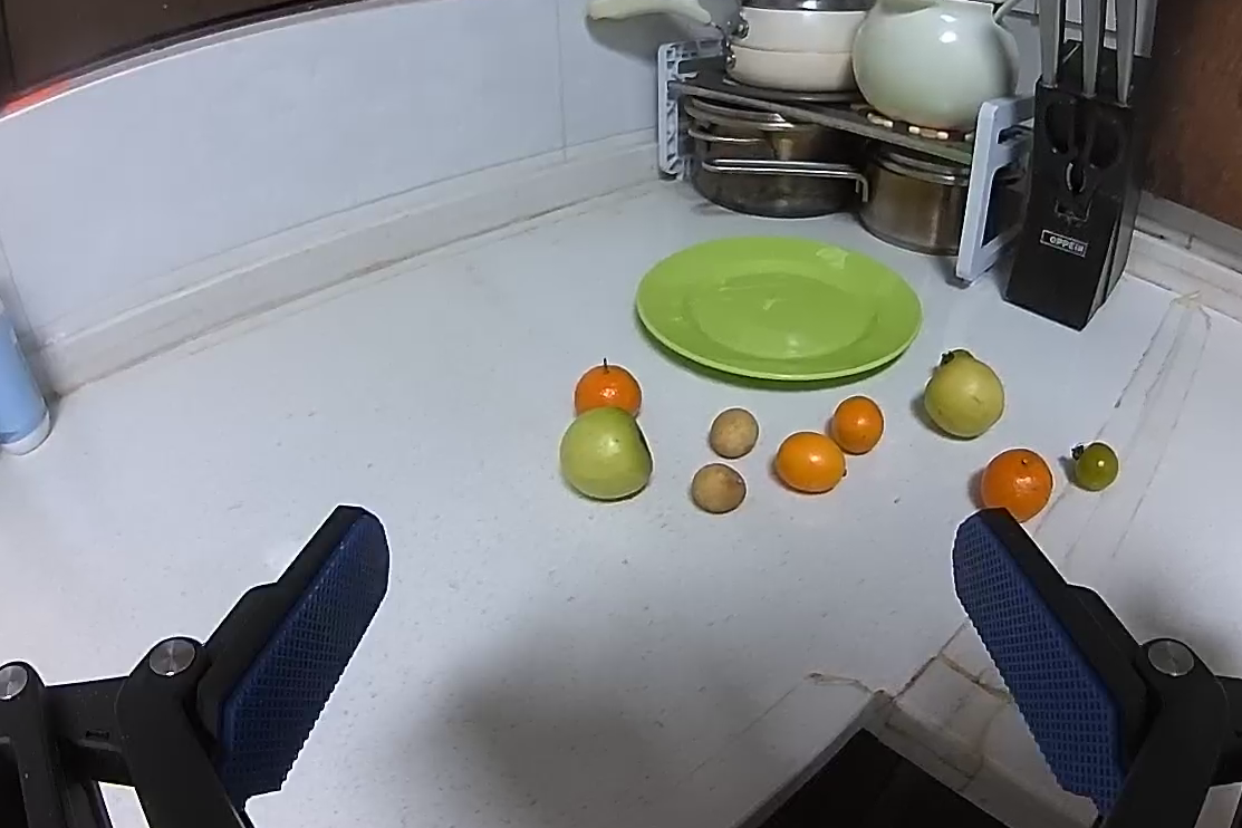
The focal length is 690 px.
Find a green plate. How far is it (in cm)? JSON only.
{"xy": [777, 310], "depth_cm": 53.8}
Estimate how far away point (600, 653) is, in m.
0.280
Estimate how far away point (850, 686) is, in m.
0.260
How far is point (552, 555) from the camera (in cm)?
33.1
